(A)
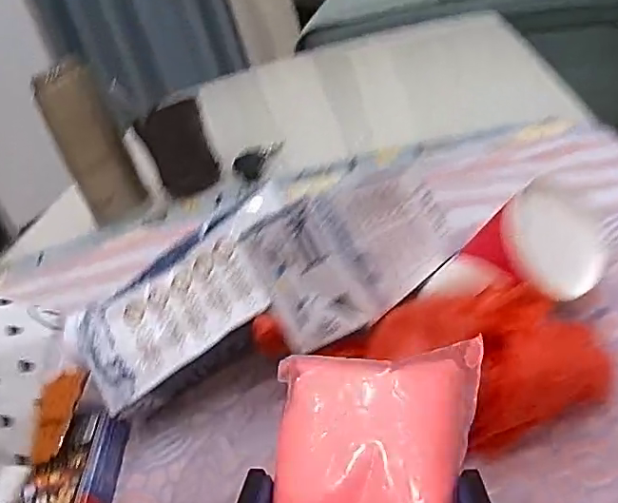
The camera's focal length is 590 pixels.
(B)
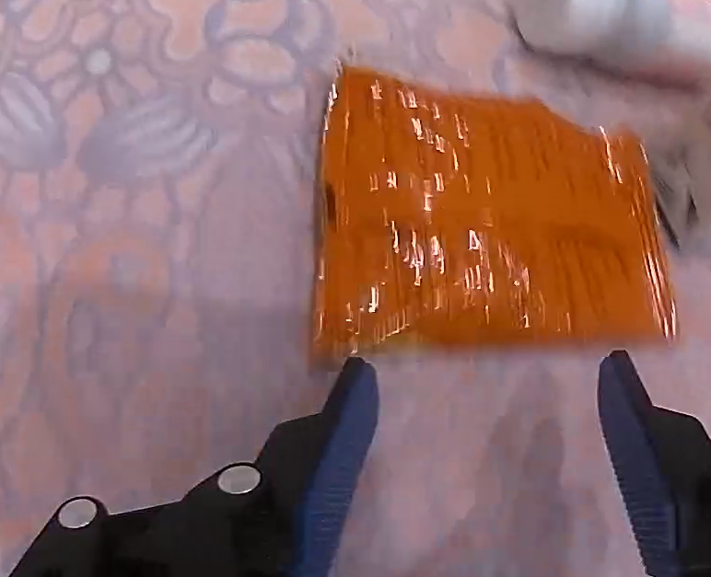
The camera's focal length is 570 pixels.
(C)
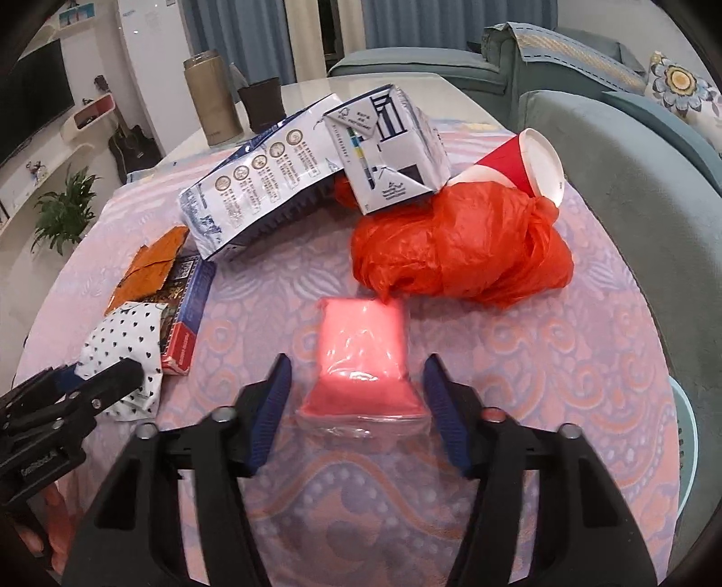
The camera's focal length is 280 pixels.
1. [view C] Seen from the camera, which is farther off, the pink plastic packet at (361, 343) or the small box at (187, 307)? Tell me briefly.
Looks like the small box.
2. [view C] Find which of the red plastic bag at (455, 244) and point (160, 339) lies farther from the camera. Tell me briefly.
Probably point (160, 339).
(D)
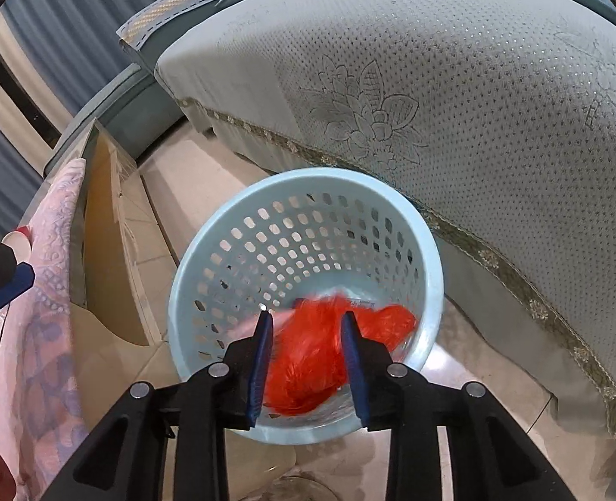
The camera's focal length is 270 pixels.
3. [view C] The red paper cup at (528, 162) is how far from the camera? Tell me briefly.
The camera is 4.8 in from the red paper cup at (528, 162).
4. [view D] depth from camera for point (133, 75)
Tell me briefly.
32.1 in, roughly.
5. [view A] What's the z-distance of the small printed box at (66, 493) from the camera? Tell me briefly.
The camera is 9.7 in from the small printed box at (66, 493).
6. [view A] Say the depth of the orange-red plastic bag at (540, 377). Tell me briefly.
Estimated at 7.7 in.
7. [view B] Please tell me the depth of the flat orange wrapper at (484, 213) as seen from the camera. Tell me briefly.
The camera is 5.6 in from the flat orange wrapper at (484, 213).
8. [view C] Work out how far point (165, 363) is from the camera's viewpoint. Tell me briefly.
Its depth is about 4.9 in.
